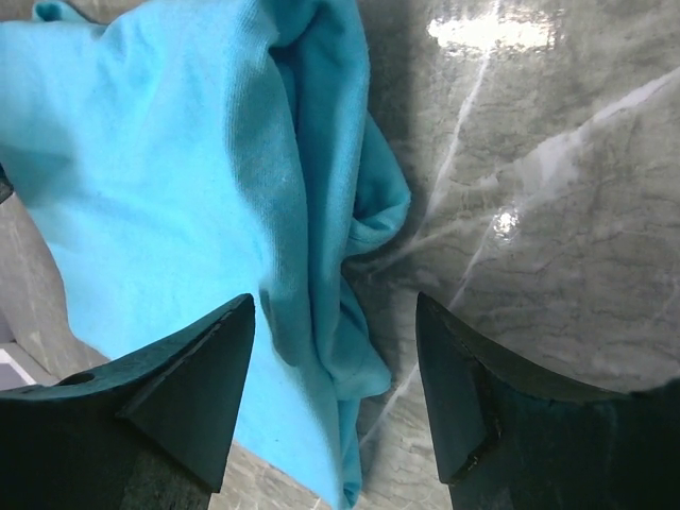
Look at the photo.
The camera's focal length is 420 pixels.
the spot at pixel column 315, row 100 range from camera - 12.4 centimetres
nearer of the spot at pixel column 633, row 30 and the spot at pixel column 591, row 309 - the spot at pixel column 633, row 30
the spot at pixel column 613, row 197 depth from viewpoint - 10.3 centimetres
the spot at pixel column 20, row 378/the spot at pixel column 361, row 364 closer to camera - the spot at pixel column 361, row 364
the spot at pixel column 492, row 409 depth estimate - 6.9 centimetres
